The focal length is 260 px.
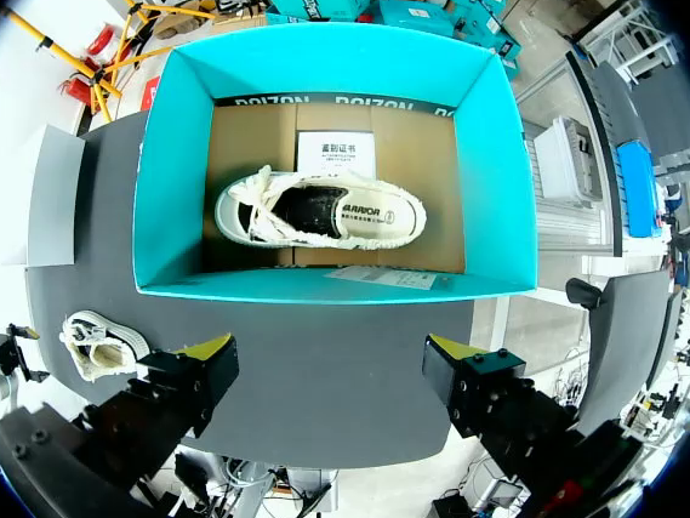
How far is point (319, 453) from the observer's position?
1.196 ft

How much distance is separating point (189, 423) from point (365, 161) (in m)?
0.35

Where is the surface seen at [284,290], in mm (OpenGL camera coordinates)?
(-52, -27, -215)

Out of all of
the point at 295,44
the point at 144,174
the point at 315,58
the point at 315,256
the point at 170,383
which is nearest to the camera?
the point at 170,383

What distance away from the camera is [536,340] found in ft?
3.79

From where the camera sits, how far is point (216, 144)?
1.073 ft

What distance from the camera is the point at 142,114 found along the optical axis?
0.32 metres

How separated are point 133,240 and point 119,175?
300 mm

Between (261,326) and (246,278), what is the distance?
0.365 feet

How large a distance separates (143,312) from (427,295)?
441 mm

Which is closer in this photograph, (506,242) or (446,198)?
(506,242)

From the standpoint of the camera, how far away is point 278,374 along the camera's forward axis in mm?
353

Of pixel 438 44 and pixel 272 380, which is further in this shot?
pixel 272 380

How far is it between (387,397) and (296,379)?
14.8 centimetres

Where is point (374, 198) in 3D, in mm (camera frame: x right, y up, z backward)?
(37, 75, -311)

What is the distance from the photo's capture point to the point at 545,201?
1.10 meters

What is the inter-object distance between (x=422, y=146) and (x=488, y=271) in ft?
0.67

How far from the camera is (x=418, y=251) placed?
13.88 inches

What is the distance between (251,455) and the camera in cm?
35.8

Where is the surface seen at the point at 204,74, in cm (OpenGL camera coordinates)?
(-18.8, 25.0, -23.9)

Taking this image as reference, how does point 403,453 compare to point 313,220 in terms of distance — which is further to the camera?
point 403,453

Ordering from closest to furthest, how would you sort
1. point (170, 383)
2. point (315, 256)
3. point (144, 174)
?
point (170, 383), point (144, 174), point (315, 256)

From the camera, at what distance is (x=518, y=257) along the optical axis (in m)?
0.24
